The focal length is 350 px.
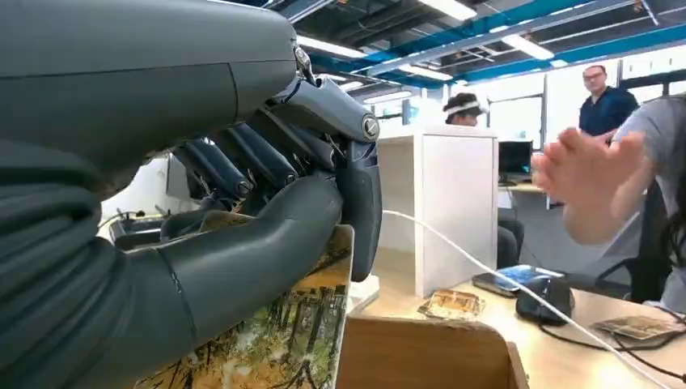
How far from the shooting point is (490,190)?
57.8 cm

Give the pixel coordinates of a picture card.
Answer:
(283, 340)

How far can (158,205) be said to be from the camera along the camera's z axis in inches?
46.98
